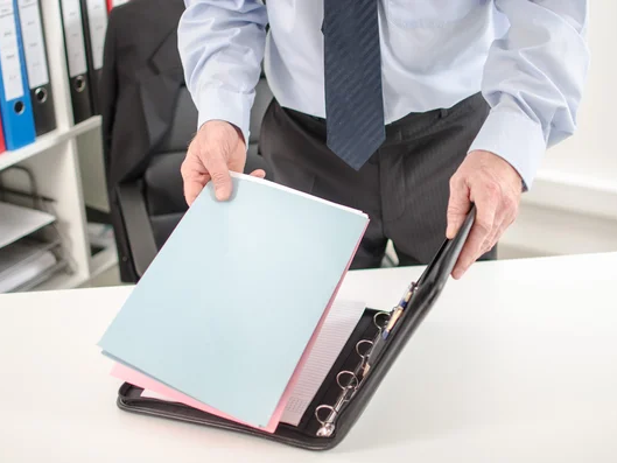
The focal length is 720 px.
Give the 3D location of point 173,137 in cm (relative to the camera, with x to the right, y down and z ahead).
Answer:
(-32, -23, 171)

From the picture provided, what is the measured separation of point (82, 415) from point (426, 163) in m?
0.70

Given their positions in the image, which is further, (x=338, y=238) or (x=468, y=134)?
(x=468, y=134)

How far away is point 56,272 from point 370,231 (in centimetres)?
115

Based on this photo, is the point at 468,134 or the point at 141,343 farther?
the point at 468,134

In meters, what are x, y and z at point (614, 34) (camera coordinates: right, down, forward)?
(0.84, -0.54, 1.96)

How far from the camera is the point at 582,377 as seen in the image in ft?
3.18

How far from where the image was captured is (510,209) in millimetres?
899

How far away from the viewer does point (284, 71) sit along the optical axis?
129cm

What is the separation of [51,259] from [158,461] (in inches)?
52.1

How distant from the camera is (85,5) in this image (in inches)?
72.7

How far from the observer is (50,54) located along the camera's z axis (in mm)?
1811

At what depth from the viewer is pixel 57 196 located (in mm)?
2035

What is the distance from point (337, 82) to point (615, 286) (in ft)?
1.81

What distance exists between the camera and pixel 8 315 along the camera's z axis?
111 centimetres

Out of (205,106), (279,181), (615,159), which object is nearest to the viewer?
(205,106)

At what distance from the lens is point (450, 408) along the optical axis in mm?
918

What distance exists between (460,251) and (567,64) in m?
0.33

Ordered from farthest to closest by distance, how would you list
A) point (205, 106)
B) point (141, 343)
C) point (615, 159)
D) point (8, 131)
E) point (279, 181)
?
1. point (615, 159)
2. point (8, 131)
3. point (279, 181)
4. point (205, 106)
5. point (141, 343)

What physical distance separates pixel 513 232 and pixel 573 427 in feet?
5.08

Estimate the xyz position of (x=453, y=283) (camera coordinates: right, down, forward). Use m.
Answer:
(0.23, 0.08, 1.16)

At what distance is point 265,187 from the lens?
1.00 m

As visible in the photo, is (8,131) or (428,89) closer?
(428,89)
